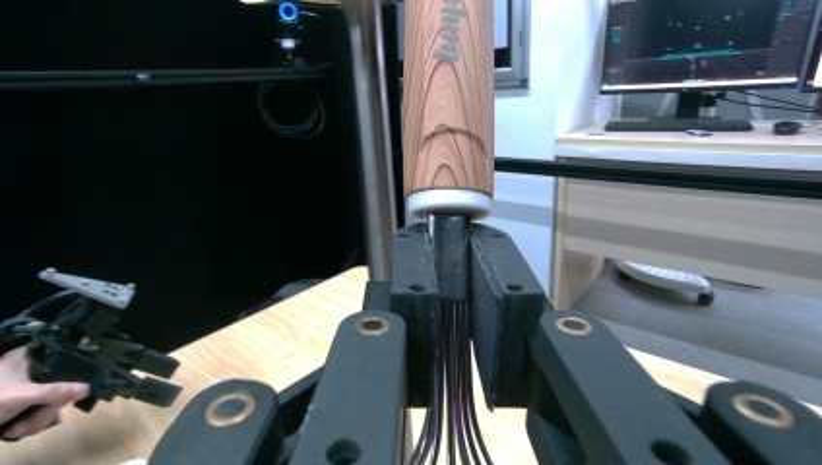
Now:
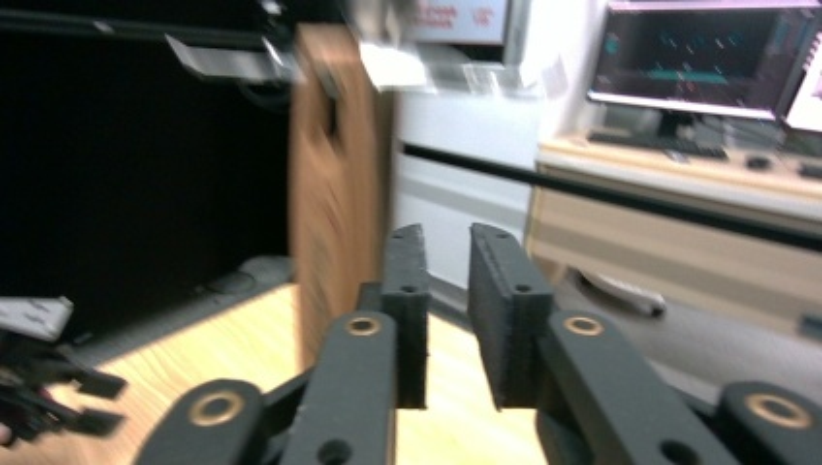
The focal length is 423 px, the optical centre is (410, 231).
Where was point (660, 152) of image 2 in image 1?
[682, 132]
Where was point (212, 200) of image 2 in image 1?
[248, 229]
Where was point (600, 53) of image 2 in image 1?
[606, 45]
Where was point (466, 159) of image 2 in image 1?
hidden
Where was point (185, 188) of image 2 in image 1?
[222, 219]
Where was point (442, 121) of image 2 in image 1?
hidden
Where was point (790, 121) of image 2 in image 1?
[815, 83]
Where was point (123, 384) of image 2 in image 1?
[177, 364]
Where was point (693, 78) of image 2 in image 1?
[706, 55]
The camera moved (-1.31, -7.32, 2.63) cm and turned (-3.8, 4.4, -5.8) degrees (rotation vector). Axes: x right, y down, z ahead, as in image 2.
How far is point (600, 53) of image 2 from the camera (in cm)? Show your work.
Match in image 1: (606, 45)
Lens distortion: small
With the camera's turn undone = (606, 45) rotated by (3.8, -4.4, 5.8) degrees = (592, 37)
Shift in y = 37 - 53 = -16 px
Pixels from centre = 37 - 231 = -194 px
Depth = (focal length · move down - pixels from centre · move ahead) / shift = (423 · (-7.32) - (-194) · 2.63) / (-16) = (-3096.36 - (-510.22)) / (-16) = -2586.14 / (-16) = 161.6 cm
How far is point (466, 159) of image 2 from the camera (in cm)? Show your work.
Match in image 1: hidden, so can't triangulate
Depth by eye ≈ 129.3 cm
